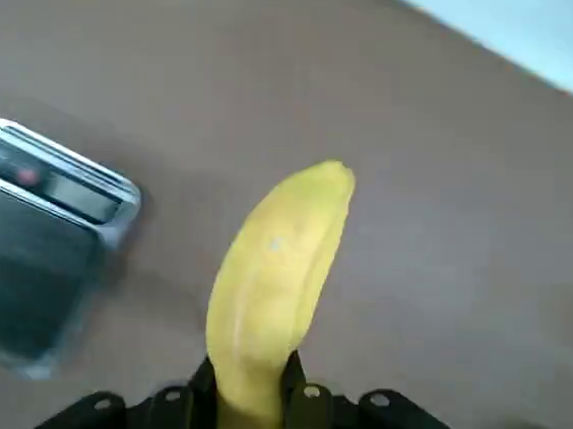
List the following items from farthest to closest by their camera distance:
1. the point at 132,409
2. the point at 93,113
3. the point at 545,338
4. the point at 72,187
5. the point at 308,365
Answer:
the point at 545,338
the point at 308,365
the point at 93,113
the point at 72,187
the point at 132,409

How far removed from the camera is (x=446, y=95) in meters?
0.424

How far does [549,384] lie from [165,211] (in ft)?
1.524

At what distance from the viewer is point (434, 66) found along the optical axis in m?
0.422

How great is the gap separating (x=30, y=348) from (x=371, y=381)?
0.342m

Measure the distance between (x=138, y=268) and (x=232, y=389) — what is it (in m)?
0.301

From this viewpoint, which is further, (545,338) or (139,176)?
(545,338)

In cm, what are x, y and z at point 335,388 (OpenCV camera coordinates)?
(5.2, 18.6, 41.6)

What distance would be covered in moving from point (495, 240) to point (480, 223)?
0.026m

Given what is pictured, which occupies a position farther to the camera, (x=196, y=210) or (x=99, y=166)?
(x=196, y=210)

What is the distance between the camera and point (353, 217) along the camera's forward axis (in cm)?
41.5

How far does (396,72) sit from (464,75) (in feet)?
0.249

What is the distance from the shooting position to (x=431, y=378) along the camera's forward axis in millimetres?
428

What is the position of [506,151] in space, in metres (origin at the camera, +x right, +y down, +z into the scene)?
(0.240, -0.069, 0.433)

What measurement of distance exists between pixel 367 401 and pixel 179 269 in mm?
317

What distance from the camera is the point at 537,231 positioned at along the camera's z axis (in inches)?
17.27

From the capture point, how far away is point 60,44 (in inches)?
14.84

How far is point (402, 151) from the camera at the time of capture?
0.420 m

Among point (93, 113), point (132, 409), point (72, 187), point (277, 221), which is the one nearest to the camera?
point (132, 409)

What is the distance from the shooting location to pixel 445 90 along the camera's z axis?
424mm

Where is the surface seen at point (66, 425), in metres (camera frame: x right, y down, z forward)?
(-0.054, 0.052, 0.094)

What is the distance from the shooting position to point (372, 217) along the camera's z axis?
1.369 ft

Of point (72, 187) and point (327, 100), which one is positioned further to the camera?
point (327, 100)
